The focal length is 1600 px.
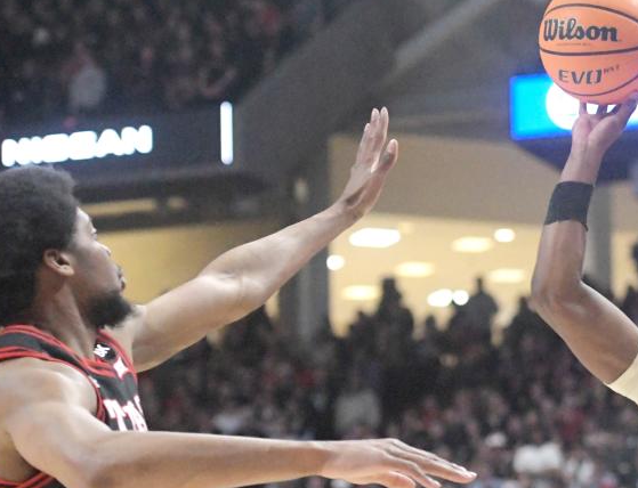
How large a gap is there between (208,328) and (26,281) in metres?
0.98

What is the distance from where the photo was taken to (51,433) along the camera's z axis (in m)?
3.16

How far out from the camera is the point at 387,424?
1874 cm

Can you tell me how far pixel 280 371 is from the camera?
65.2 ft

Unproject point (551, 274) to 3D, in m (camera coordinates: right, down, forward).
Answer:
(0.68, 0.09, 4.68)

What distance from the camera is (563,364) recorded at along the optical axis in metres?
18.1

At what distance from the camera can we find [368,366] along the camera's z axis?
19376mm

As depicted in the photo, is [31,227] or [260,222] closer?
[31,227]

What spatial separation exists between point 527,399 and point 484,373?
1197 millimetres

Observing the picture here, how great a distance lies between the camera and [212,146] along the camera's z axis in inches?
814

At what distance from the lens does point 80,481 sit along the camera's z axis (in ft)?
10.1

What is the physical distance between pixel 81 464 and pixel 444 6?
2162 cm

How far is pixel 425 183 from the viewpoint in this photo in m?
24.8

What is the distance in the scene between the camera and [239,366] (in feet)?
67.0

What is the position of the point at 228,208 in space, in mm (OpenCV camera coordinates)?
(-1336, -533, 23908)

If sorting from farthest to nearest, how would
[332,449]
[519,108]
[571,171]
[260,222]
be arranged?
[260,222] > [519,108] > [571,171] > [332,449]

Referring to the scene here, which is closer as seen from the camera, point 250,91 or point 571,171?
point 571,171

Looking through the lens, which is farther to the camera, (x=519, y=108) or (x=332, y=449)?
(x=519, y=108)

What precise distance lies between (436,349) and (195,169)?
12.9ft

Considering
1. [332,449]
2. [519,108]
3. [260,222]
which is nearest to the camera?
[332,449]

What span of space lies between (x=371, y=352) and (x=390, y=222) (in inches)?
222

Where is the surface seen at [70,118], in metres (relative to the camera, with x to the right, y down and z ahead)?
(-3.24, -1.64, 21.11)

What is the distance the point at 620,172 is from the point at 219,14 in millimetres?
5961
